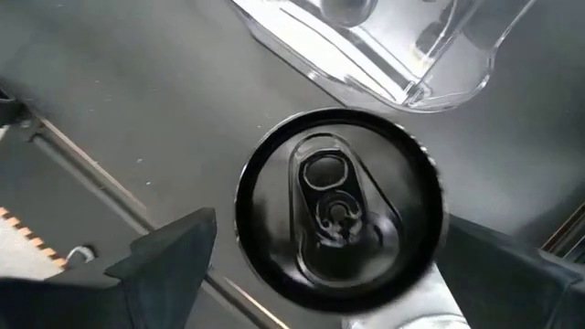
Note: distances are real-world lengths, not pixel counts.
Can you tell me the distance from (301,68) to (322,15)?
45 millimetres

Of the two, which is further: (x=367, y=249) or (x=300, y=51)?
(x=300, y=51)

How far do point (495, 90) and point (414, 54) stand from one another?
6.8cm

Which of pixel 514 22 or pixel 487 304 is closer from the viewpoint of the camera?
pixel 487 304

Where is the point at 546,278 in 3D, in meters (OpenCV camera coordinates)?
(0.053, 0.024, 0.062)

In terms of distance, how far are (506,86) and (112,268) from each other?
273mm

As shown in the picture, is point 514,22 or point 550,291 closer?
point 550,291

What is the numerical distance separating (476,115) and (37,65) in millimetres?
365

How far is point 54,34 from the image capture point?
249 mm

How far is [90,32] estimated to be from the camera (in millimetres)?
247

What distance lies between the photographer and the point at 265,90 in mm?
239

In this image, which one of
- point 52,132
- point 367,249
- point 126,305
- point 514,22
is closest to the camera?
point 126,305

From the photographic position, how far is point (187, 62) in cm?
24.2

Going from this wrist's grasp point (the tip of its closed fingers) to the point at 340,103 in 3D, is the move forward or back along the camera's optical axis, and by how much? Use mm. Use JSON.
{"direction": "forward", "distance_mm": 126}

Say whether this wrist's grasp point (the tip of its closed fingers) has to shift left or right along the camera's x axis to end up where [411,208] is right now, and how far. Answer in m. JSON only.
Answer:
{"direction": "right", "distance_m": 0.027}

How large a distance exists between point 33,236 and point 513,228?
1.315 feet

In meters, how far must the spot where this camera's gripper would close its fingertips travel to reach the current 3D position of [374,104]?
0.151

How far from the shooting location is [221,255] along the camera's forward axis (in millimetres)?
245

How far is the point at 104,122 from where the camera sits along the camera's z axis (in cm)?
24.9

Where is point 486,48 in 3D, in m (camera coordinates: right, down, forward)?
(0.149, -0.090, 0.226)

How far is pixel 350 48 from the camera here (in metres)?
0.233

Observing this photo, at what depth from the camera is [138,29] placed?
0.244 metres

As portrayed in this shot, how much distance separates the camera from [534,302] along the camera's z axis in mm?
65

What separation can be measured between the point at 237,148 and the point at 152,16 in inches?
5.10

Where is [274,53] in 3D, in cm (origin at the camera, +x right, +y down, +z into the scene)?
(-1.5, -9.0, 23.7)

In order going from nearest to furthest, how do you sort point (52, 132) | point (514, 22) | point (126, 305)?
point (126, 305) < point (514, 22) < point (52, 132)

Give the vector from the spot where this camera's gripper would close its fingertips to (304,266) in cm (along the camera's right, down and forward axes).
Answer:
(-0.7, 1.3, -1.7)
